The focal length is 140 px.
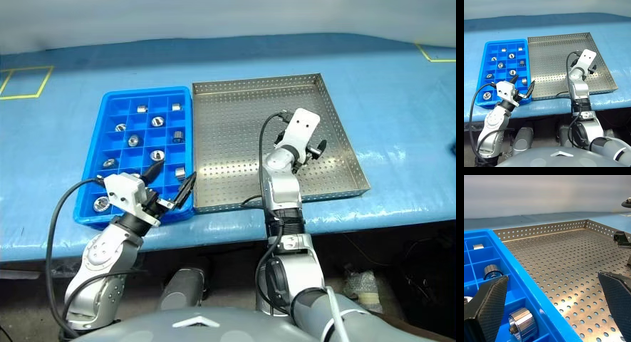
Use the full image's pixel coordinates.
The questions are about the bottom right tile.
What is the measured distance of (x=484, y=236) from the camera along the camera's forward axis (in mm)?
314

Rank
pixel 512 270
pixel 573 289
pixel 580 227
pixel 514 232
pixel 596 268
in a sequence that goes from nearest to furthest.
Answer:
pixel 512 270
pixel 573 289
pixel 596 268
pixel 514 232
pixel 580 227

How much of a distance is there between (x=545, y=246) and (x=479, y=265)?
23.3 centimetres

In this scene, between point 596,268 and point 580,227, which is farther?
point 580,227

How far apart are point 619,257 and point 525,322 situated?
358 mm

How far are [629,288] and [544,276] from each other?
0.751 feet

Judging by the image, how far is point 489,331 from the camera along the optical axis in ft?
0.22

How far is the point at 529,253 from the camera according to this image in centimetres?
38.1

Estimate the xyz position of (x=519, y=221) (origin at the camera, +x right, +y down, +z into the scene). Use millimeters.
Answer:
(-125, -169, 619)

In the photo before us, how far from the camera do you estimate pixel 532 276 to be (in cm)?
29.3

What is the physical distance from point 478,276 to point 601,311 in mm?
224

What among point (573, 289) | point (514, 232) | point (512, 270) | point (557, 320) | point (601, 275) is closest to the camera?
point (601, 275)

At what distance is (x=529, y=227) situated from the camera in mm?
479

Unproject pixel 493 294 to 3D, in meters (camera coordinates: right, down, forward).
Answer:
(-0.030, 0.020, 0.074)

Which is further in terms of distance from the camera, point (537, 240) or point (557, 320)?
point (537, 240)

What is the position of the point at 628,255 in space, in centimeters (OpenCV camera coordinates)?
(24.7, -0.9, 42.6)

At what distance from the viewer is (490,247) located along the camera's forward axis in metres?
0.28

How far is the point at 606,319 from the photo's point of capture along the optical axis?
225 mm

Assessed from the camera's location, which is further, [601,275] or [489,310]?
[601,275]

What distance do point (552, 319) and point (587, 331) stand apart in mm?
104

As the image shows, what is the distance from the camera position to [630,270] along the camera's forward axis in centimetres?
35.5

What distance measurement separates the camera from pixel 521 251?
382mm

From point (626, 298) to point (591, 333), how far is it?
6.16 inches
